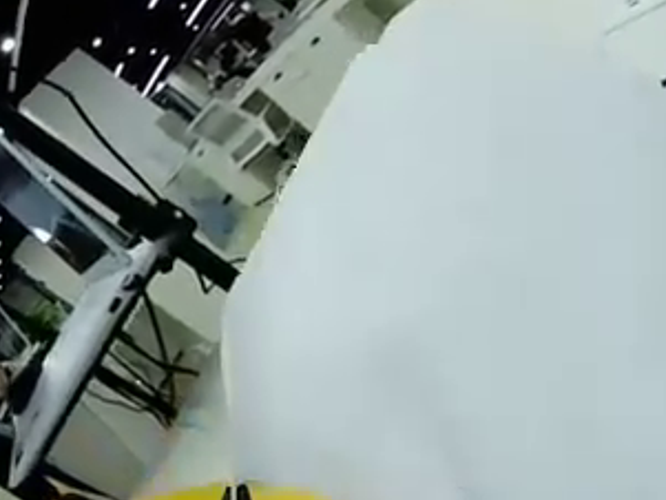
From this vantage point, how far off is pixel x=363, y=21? About 254.7 cm.
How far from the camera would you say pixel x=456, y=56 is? About 51.1 cm.
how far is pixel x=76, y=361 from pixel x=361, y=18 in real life About 265.7 cm.
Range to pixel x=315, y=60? About 246.9 cm.
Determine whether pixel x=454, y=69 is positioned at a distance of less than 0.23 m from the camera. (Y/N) N.
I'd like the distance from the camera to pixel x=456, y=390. About 21.2 cm.
